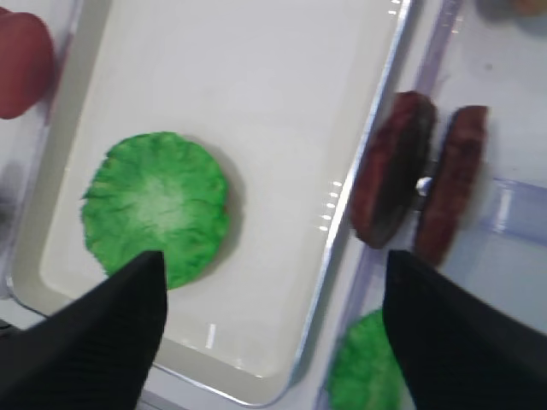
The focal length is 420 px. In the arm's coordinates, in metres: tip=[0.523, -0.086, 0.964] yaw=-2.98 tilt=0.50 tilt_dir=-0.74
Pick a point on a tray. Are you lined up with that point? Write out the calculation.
Tray: at (270, 83)
Going straight down, the gripper lands at: (355, 229)
Error right in the picture ~ -0.064 m
Error up in the picture ~ 0.108 m
Picture right, in the arm's axes = (cos(yaw), sin(yaw)) = (cos(-2.98), sin(-2.98)) = (-0.987, -0.161)
Picture up, in the arm's axes = (-sin(yaw), cos(yaw)) = (0.161, -0.987)
Move = error right * picture right + error up * picture up = -0.064 * (-0.987, -0.161) + 0.108 * (0.161, -0.987) = (0.081, -0.096) m
New position = tip + move = (0.523, -0.086) + (0.081, -0.096) = (0.604, -0.182) m
Distance to move = sqrt(0.081**2 + (-0.096)**2) = 0.126 m
Lined up (within 0.02 m)? 0.126 >= 0.02, so no
